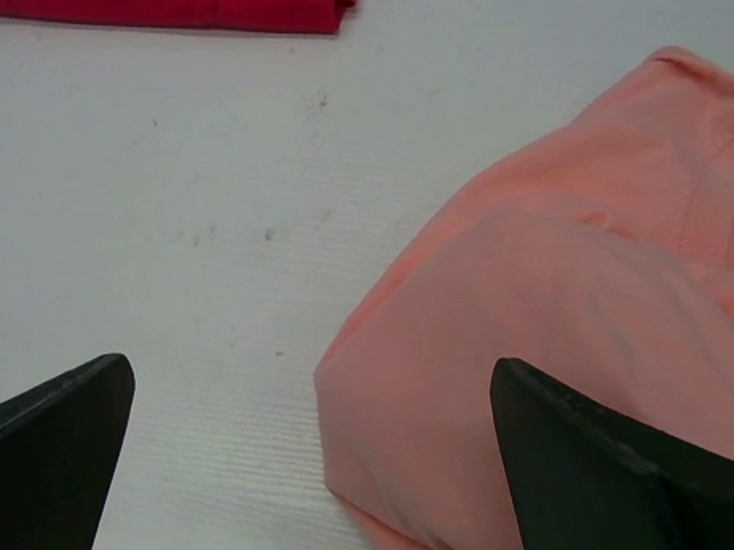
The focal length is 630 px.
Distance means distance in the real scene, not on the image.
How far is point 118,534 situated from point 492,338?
180 millimetres

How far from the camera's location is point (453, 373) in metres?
0.189

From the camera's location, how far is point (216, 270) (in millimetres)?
305

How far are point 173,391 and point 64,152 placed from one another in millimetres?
161

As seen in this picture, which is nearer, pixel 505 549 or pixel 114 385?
pixel 114 385

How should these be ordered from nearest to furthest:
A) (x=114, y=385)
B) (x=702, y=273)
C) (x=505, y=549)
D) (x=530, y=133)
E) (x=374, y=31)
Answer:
(x=114, y=385), (x=505, y=549), (x=702, y=273), (x=530, y=133), (x=374, y=31)

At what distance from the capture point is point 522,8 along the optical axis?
368mm

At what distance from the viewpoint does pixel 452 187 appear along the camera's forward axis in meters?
0.318

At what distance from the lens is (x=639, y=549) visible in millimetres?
82

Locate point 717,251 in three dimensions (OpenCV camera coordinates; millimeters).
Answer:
(143, -10, 262)

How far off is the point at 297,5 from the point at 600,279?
0.819ft

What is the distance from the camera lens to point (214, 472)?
262 millimetres

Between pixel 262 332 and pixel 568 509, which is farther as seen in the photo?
pixel 262 332

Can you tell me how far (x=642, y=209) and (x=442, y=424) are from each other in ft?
0.490

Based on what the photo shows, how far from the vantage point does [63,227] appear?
1.054ft

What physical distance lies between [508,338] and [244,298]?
151 millimetres

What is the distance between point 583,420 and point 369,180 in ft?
0.766

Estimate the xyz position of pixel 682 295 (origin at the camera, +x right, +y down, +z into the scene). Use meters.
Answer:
(0.094, 0.006, 0.190)

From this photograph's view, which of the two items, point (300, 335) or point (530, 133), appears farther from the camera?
point (530, 133)

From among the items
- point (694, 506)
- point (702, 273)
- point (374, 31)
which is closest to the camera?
point (694, 506)

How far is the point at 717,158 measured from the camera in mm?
290

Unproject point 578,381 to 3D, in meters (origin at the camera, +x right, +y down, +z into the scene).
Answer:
(0.059, 0.030, 0.176)

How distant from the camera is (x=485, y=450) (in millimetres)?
179
